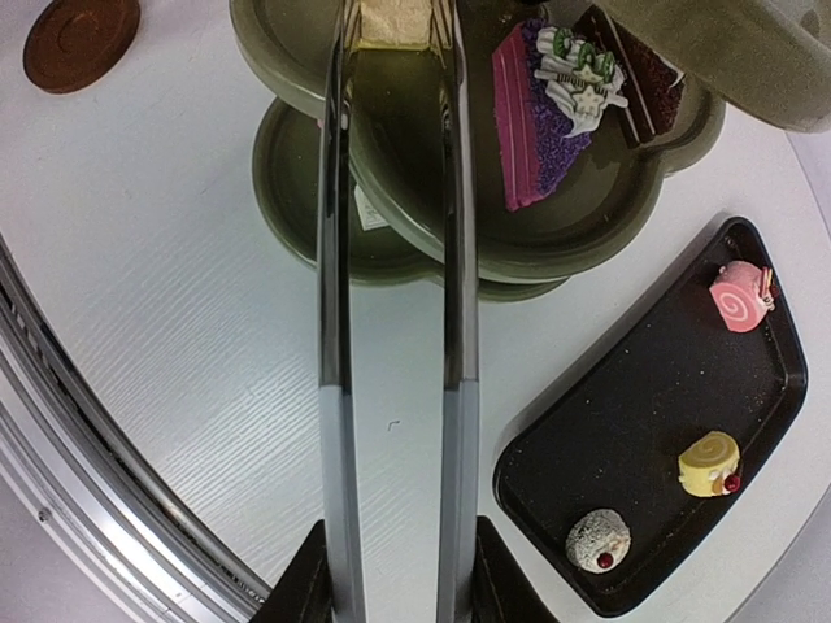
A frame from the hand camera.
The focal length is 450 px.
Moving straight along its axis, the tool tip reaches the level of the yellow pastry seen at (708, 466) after 154 mm.
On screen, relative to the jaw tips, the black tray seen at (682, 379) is higher.
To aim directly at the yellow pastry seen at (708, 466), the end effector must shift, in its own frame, down.
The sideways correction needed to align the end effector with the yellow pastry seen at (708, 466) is 262 mm right.
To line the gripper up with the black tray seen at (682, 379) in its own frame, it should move 247 mm right and 117 mm down.
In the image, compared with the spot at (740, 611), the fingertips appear higher.
